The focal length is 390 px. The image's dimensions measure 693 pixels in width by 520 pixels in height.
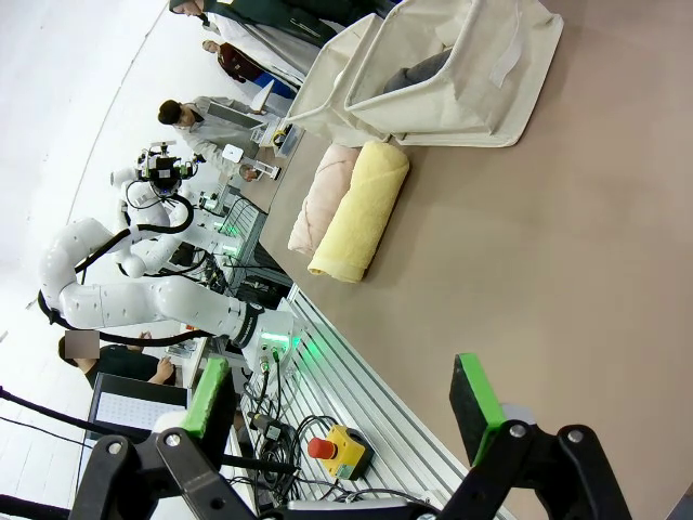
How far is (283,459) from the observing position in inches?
34.67

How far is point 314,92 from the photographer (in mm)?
861

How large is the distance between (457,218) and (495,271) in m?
0.101

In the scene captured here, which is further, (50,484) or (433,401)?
(50,484)

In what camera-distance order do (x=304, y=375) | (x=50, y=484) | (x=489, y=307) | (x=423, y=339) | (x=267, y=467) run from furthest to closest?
(x=50, y=484)
(x=304, y=375)
(x=267, y=467)
(x=423, y=339)
(x=489, y=307)

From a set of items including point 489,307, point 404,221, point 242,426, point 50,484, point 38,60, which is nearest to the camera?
point 489,307

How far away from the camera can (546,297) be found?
0.324 metres

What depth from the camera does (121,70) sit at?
4.152m

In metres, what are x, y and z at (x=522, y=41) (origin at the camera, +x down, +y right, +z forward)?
(-0.271, 0.210, 0.387)

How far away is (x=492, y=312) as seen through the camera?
0.372 metres

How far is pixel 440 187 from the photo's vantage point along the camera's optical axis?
513 millimetres

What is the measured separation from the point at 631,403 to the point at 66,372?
505.7 cm

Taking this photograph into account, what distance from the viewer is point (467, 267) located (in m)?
0.423

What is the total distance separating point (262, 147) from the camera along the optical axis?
2642 mm

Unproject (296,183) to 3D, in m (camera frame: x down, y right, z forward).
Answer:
(-0.229, -0.143, 1.064)

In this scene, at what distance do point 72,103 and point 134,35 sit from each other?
1.245m

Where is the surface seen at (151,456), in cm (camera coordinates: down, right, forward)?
(5.0, -5.2, 8.6)

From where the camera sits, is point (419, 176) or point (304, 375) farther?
point (304, 375)

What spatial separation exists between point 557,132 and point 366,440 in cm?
59.3

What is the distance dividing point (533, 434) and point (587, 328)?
0.787 feet

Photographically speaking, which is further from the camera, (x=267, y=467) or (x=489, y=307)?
(x=267, y=467)

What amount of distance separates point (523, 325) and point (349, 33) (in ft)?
2.309

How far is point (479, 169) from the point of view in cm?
45.5
